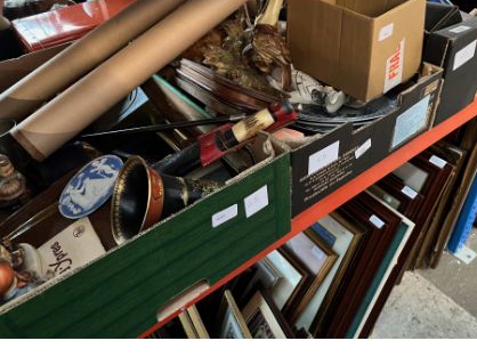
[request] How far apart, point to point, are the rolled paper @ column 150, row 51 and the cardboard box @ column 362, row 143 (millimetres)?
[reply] 483 millimetres.
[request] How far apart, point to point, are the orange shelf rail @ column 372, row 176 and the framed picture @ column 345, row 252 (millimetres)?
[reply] 357 millimetres.
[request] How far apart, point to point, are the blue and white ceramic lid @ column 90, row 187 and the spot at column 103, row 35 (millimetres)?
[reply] 364 millimetres.
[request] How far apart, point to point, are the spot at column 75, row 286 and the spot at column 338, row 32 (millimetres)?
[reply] 710 millimetres.
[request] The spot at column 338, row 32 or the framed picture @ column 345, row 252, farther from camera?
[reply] The framed picture @ column 345, row 252.
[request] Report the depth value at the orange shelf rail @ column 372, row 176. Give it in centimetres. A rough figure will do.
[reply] 130 centimetres.
